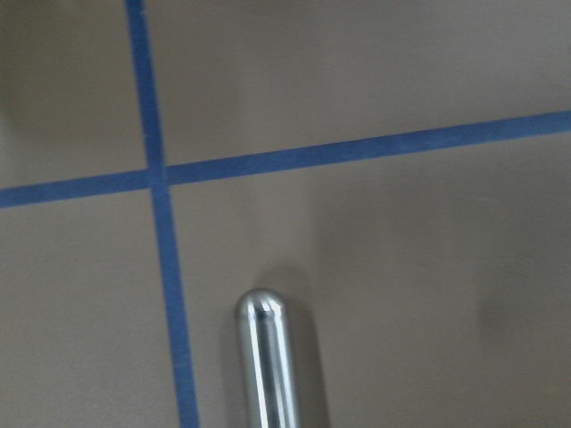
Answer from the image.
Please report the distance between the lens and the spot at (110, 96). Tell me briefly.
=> About 21 cm.
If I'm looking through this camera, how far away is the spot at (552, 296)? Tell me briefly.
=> Maybe 19 cm.
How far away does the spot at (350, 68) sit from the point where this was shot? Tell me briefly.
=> Somewhere near 20 cm.
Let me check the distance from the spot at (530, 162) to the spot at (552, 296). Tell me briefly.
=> 6 cm
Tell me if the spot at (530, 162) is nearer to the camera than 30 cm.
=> yes
